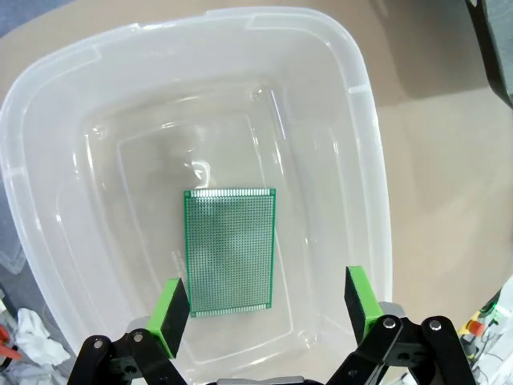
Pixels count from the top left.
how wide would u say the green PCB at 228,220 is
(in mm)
Just about 81 millimetres.
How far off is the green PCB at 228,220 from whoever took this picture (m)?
Looks like 0.254 metres.
